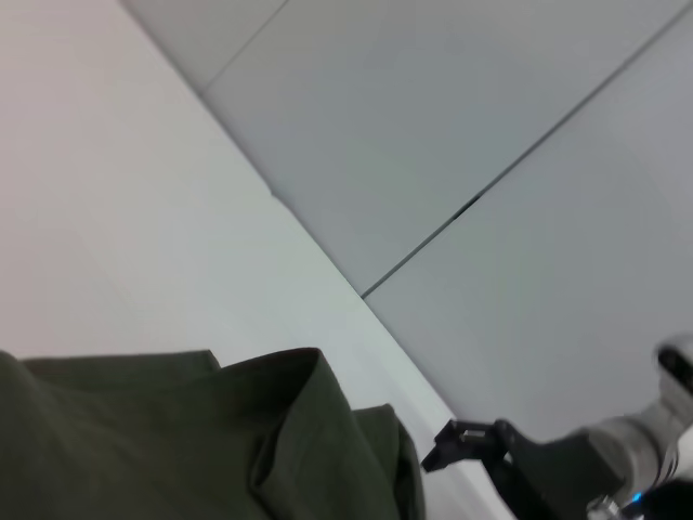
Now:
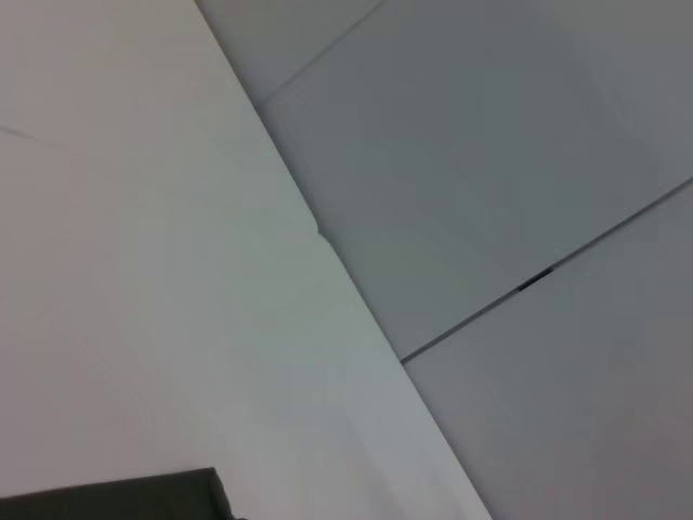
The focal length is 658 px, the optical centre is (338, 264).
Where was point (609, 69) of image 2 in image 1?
[502, 16]
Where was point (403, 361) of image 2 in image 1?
[363, 296]
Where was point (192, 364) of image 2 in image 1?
[180, 282]
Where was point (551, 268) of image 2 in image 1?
[479, 195]
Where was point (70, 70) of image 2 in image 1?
[37, 63]
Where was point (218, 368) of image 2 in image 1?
[201, 287]
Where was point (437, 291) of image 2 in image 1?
[384, 231]
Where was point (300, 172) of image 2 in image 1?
[248, 145]
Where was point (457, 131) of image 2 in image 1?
[381, 88]
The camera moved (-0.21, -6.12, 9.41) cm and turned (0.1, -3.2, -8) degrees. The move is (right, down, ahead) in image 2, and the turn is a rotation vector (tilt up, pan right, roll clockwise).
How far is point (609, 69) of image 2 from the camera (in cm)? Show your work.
In image 1: (502, 16)
Lens distortion: small
Corrected for the turn = (502, 16) rotated by (-0.1, 3.2, 8) degrees = (575, 41)
Shift in x = 575 - 609 = -34 px
Pixels from centre = 575 - 338 = 237 px
Depth = (focal length × move right - pixels from centre × move ahead) / shift = (658 × (-0.21) - 237 × 9.41) / (-34) = (-138.18 - 2230.17) / (-34) = -2368.35 / (-34) = 69.7 cm
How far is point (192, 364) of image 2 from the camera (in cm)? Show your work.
In image 1: (180, 282)
Lens distortion: small
Corrected for the turn = (180, 282) rotated by (-0.1, 3.2, 8) degrees = (217, 264)
Shift in y = 264 - 364 = -100 px
Pixels from centre = 264 - 264 = 0 px
Depth = (focal length × move down - pixels from centre × move ahead) / shift = (658 × (-6.12) - 0 × 9.41) / (-100) = (-4026.96 - 0) / (-100) = -4026.96 / (-100) = 40.3 cm
